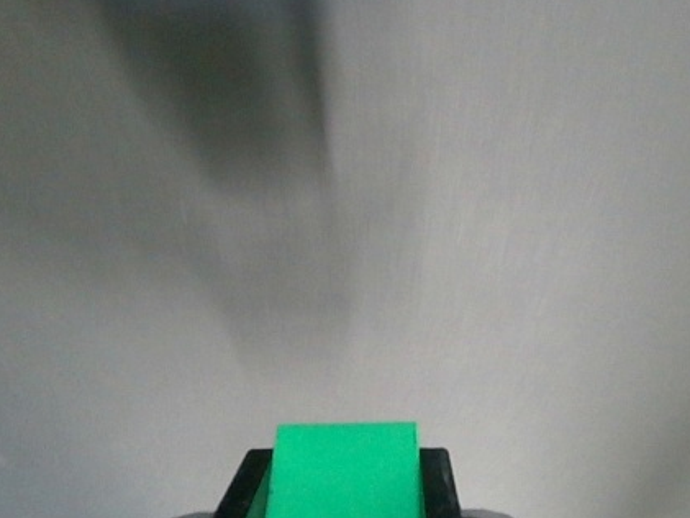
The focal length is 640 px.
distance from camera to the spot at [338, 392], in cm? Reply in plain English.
The spot at [338, 392] appears at a camera distance of 27.5 cm.
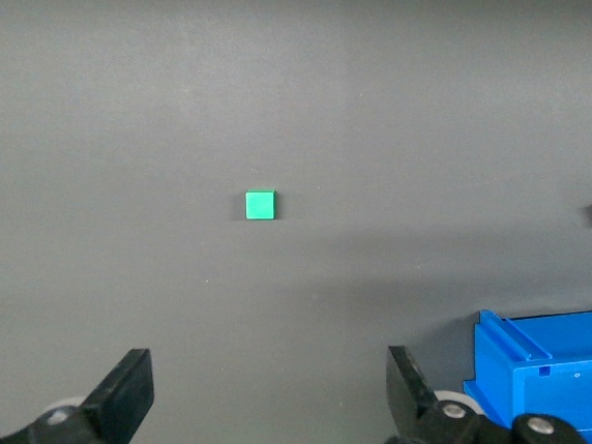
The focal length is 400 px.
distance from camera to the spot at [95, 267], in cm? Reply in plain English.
The spot at [95, 267] appears at a camera distance of 58.6 cm.
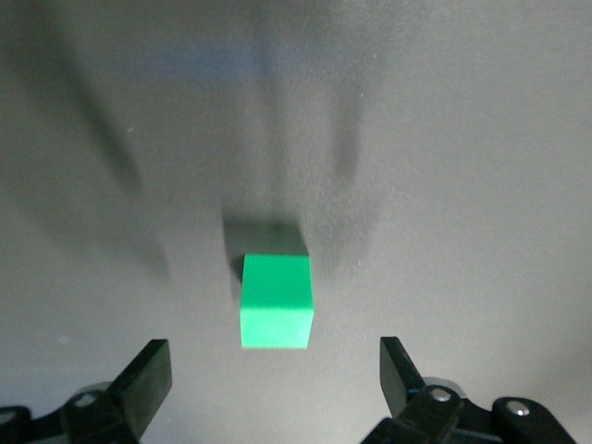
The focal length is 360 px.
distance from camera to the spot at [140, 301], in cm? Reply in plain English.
The spot at [140, 301] appears at a camera distance of 21.7 cm.
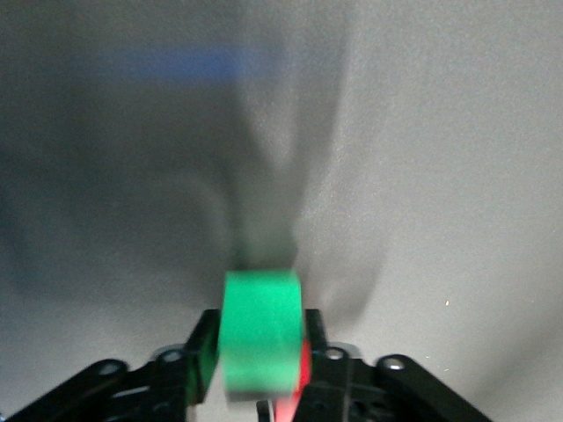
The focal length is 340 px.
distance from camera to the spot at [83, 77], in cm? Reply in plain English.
The spot at [83, 77] appears at a camera distance of 10.4 cm.
